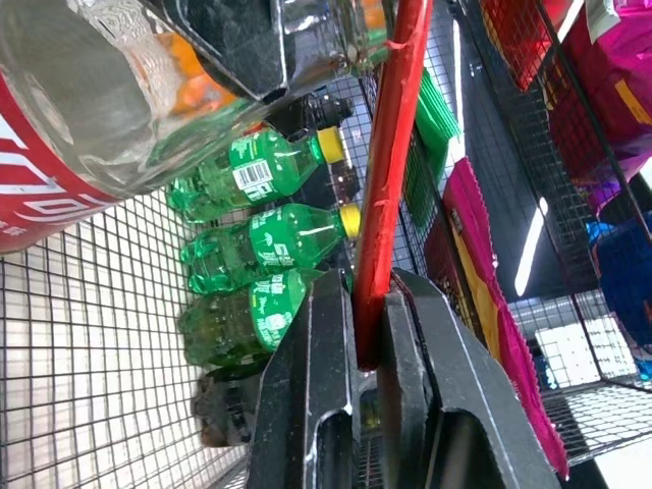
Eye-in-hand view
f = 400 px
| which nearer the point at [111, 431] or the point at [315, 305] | the point at [315, 305] |
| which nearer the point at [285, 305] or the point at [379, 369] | the point at [379, 369] |
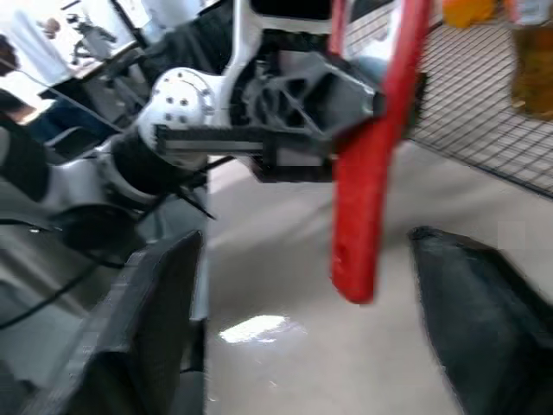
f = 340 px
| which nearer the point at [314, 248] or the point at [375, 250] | the point at [375, 250] |
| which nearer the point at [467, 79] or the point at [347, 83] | the point at [347, 83] |
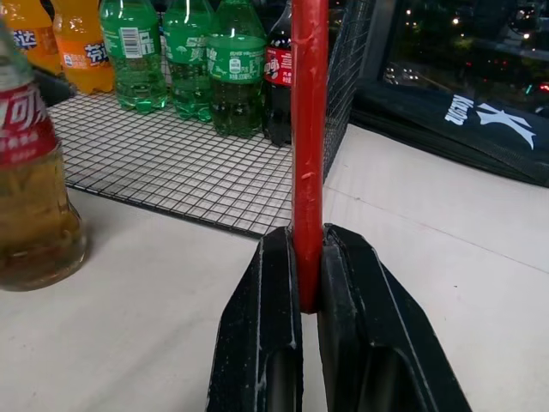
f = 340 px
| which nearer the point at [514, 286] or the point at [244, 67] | the point at [514, 286] |
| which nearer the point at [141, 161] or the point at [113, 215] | the point at [113, 215] |
